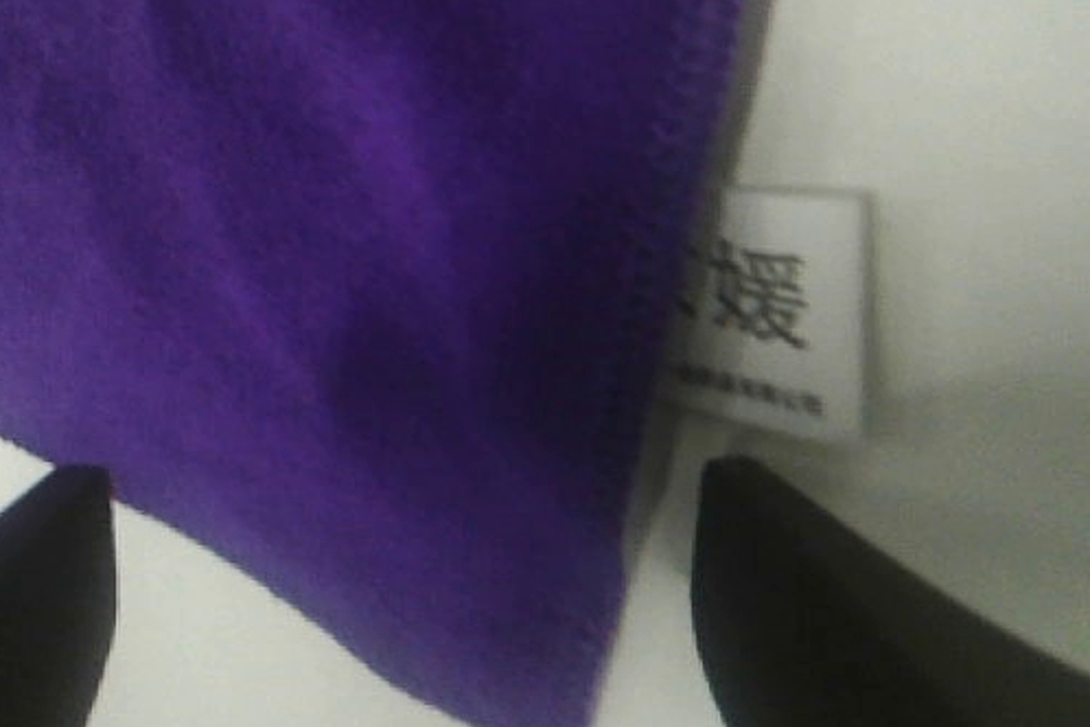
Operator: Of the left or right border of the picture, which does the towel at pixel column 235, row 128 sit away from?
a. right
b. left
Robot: a
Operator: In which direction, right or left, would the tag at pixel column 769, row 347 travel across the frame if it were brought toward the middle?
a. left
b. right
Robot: a
